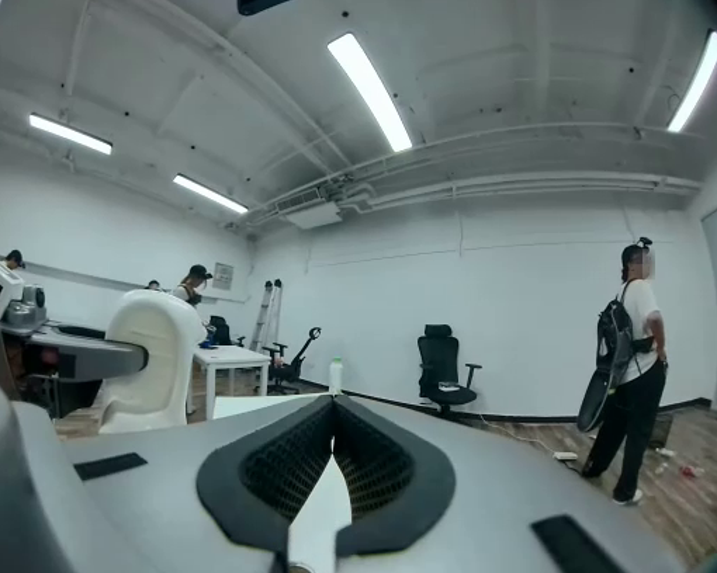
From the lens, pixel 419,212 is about 316.7 centimeters away.
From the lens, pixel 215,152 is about 245.7 centimeters away.
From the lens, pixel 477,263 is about 265.4 centimeters away.
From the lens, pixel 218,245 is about 397.1 centimeters away.
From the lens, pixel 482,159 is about 264.0 centimeters away.
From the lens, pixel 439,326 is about 258.4 centimeters away.
